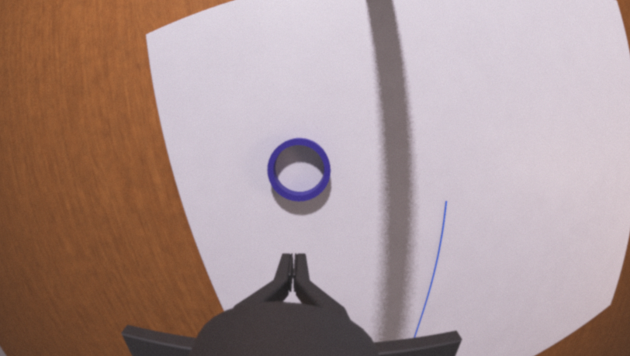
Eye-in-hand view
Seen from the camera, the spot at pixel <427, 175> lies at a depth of 44 cm.
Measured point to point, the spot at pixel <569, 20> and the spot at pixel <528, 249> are 52 cm apart.
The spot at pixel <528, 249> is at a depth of 48 cm.
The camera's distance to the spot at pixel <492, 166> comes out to 44 cm.
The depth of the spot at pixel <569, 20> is 37 cm.
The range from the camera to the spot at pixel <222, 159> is 44 cm.
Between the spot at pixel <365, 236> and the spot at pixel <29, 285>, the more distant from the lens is the spot at pixel <29, 285>.
